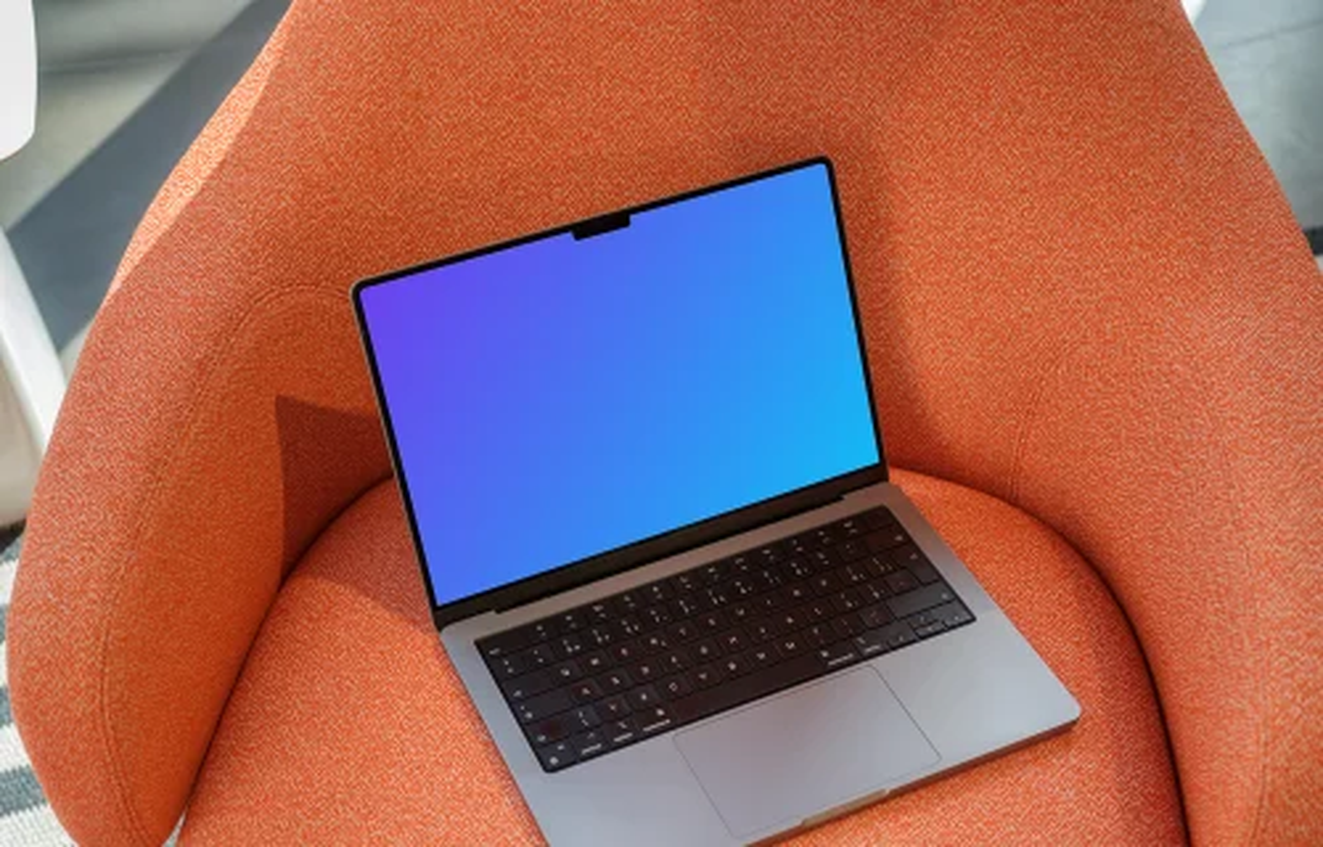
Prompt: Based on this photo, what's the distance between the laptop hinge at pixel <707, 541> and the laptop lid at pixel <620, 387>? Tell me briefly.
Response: Best guess: 0.12 meters.

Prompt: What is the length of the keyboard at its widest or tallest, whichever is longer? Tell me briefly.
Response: 0.28 meters end to end.

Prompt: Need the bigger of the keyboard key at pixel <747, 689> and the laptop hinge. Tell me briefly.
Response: Looks like the laptop hinge.

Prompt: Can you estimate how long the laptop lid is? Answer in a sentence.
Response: I'd guess 0.31 meters.

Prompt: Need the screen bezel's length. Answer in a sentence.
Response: My estimate is 0.32 meters.

